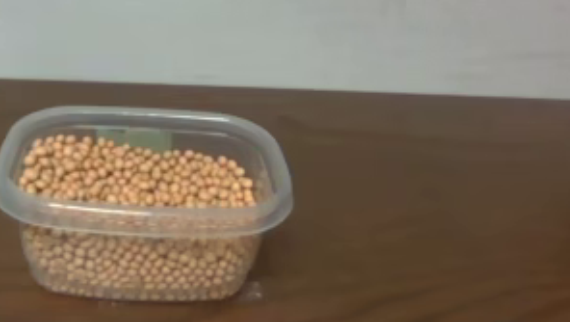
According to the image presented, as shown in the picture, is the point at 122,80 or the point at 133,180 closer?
the point at 133,180

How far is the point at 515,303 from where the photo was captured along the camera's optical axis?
1.305 feet

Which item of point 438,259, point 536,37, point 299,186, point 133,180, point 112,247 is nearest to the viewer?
point 112,247

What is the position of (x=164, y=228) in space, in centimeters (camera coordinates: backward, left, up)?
(-30.2, 5.9, -3.3)

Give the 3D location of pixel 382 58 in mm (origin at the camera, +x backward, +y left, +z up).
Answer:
(-664, -93, 102)

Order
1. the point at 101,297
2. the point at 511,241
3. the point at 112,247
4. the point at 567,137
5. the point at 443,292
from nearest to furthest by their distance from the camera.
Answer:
the point at 112,247
the point at 101,297
the point at 443,292
the point at 511,241
the point at 567,137

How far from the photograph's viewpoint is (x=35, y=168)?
333 millimetres

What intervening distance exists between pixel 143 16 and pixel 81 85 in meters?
0.09

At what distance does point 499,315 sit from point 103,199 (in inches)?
9.32

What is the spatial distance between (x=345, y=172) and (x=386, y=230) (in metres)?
0.08

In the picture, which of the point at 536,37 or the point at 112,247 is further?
the point at 536,37

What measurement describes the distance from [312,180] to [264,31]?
0.19 m

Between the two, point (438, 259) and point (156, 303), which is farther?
point (438, 259)

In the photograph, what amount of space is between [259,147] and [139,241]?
0.10 m

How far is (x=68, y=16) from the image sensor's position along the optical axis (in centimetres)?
55.8

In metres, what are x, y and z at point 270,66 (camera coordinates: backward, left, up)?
(-0.637, 0.017, 0.094)

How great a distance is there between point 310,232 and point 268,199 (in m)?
0.09

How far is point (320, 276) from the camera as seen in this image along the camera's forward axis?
39.2 centimetres

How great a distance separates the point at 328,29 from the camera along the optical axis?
24.92 inches

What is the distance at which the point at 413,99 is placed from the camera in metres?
0.68

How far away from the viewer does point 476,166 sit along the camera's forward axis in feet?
1.81

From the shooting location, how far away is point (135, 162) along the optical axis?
1.230ft

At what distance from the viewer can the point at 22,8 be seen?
0.54m
